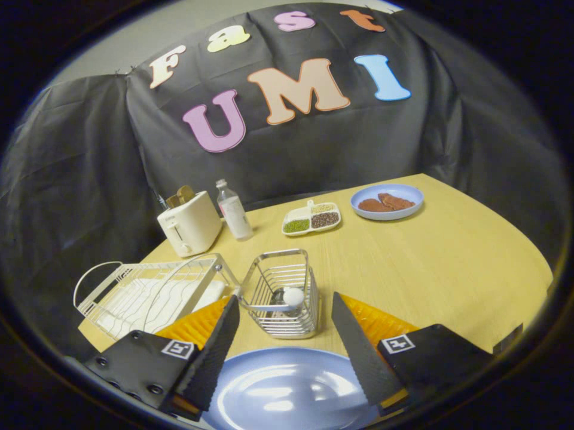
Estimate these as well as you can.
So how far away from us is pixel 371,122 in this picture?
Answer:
about 25 in
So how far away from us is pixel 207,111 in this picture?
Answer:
about 28 in
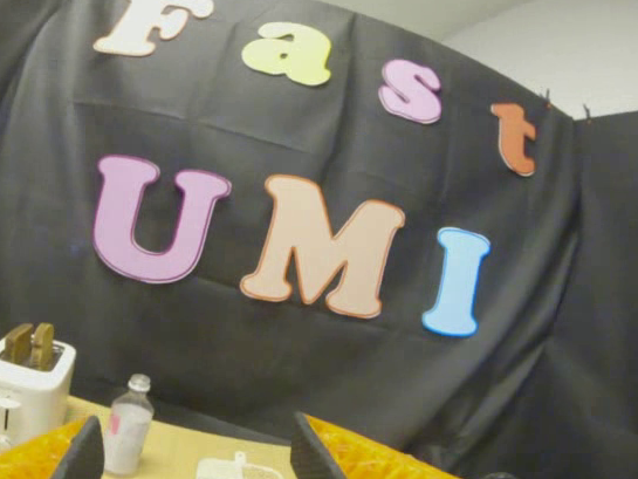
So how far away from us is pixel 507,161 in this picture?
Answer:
about 41 in
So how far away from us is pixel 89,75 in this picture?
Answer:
about 31 in
